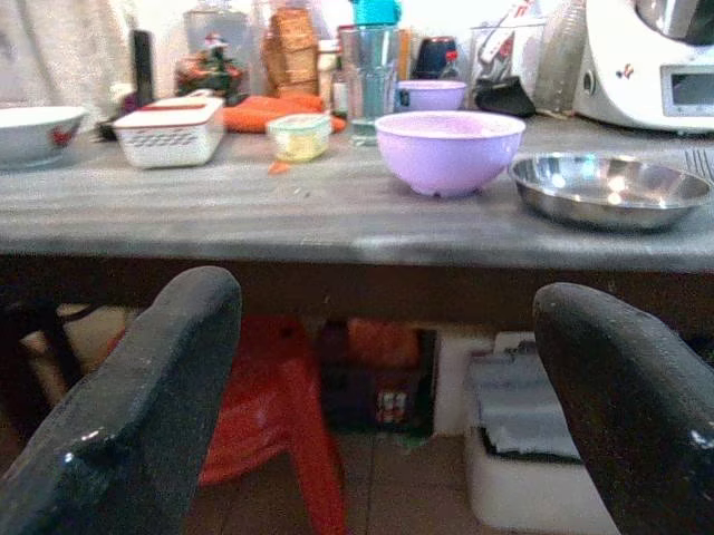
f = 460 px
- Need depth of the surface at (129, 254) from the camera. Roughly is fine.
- 35 centimetres
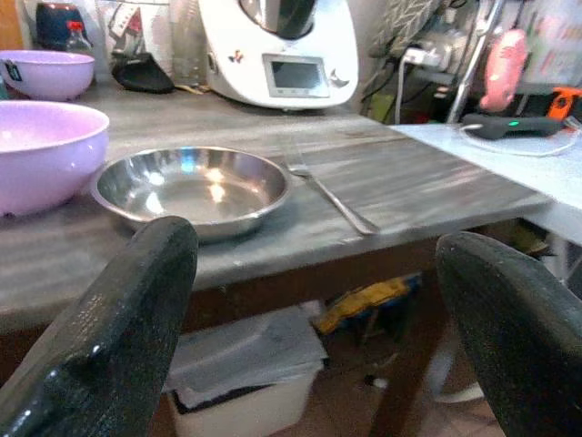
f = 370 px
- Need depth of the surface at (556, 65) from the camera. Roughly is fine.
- 84 centimetres
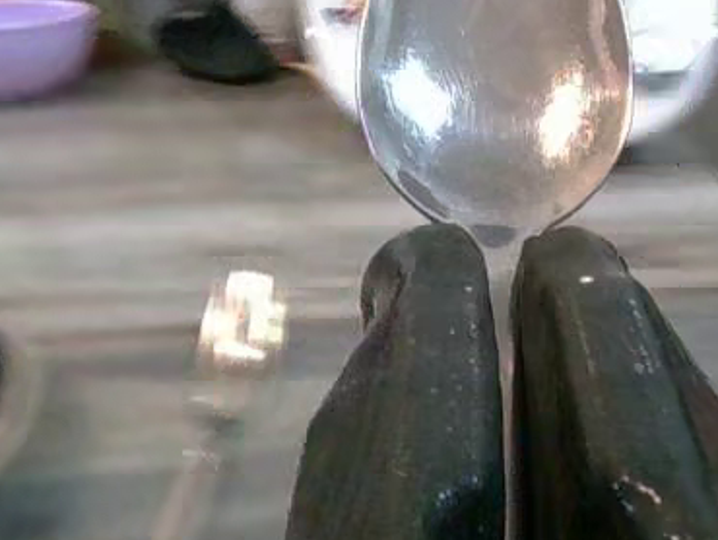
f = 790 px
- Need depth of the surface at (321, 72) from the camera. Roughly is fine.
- 49 centimetres
